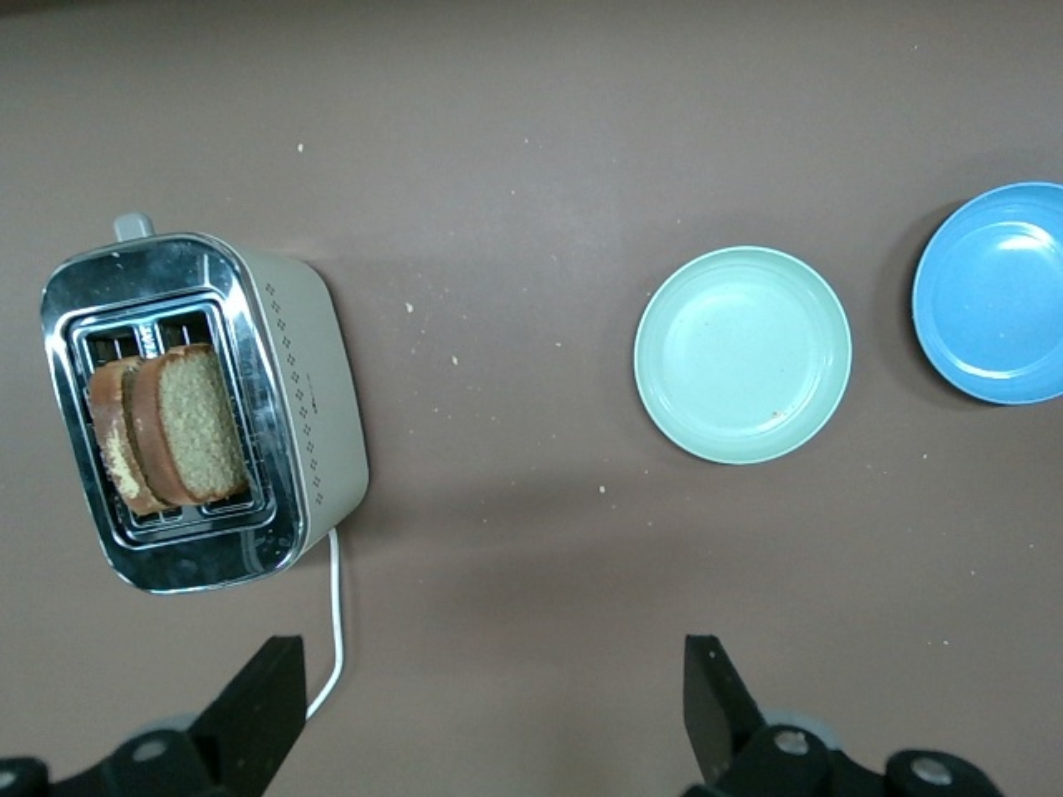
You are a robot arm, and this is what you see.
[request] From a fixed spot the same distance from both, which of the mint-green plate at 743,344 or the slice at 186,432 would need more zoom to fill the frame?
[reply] The slice
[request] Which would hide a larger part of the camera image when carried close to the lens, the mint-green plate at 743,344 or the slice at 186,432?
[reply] The mint-green plate
